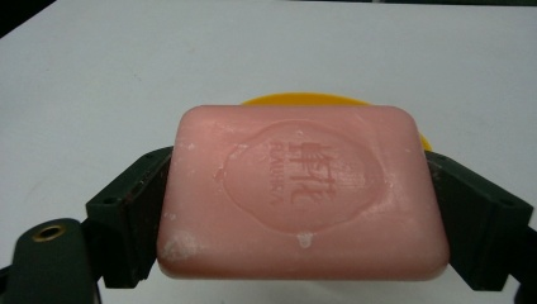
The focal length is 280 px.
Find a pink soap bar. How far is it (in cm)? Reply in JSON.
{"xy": [300, 199], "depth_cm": 7.3}
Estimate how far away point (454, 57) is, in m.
0.255
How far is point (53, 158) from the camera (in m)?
0.264
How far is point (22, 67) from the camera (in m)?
0.375
